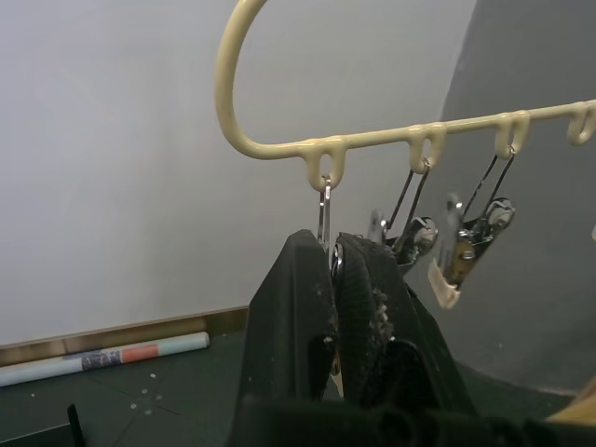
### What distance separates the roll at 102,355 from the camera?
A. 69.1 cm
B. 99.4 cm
B.

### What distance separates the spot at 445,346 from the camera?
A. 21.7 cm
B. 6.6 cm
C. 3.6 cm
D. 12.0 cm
B.

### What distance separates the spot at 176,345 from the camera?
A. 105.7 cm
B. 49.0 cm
A.

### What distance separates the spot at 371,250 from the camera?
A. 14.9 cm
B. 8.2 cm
B.

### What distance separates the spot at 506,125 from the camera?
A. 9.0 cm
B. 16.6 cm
B.

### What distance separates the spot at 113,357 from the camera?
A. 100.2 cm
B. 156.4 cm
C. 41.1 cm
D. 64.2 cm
A.

